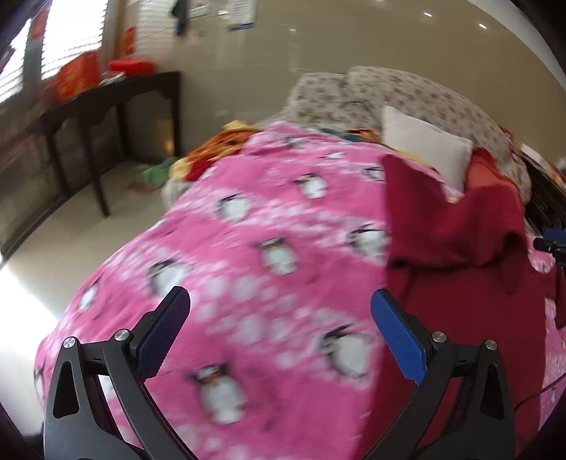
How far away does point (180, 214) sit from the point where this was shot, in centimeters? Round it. ~29 centimeters
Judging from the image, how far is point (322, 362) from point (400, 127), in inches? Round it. ~32 inches
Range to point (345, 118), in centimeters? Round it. ~76 centimeters
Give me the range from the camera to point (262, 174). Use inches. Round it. ~13 inches
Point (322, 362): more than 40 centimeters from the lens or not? no
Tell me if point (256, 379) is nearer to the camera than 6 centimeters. no
